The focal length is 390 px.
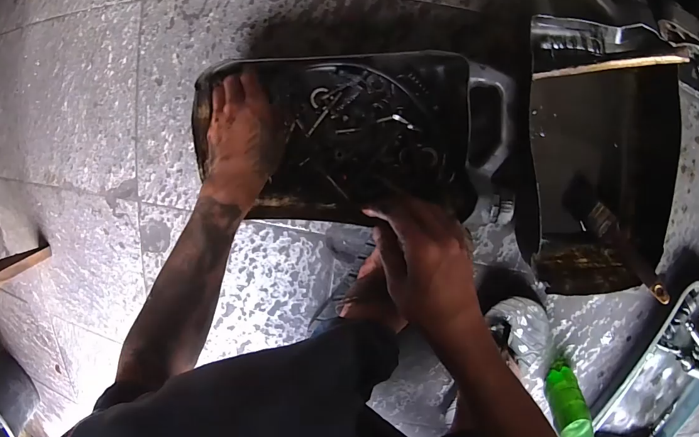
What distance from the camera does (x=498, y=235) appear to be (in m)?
0.457

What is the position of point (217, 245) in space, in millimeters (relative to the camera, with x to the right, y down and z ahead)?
(-116, 24, 329)

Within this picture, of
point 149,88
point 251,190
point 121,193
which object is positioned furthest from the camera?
point 121,193

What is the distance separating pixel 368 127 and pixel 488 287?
25.1cm

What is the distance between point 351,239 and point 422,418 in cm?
32.7

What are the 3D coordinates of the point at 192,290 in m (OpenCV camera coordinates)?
(-0.138, 0.064, 0.318)

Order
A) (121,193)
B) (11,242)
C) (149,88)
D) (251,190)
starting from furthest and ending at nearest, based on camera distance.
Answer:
(11,242), (121,193), (149,88), (251,190)

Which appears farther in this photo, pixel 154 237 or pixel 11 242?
pixel 11 242

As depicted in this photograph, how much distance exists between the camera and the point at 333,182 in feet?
1.408

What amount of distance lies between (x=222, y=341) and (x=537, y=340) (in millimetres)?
472

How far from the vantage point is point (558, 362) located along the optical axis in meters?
0.496

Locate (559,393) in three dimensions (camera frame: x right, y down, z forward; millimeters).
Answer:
(295, 229, 433)

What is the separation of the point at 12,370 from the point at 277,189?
3.385ft

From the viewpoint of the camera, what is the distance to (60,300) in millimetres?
602

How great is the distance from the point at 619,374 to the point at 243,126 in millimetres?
661

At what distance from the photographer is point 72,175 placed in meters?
0.508

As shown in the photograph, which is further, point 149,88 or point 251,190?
point 149,88

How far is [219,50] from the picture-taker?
1.405 ft

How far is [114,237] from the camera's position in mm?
535

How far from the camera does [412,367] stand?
1.759ft

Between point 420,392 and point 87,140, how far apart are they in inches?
25.39

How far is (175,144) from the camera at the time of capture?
0.475 metres

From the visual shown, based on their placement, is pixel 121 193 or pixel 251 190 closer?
pixel 251 190
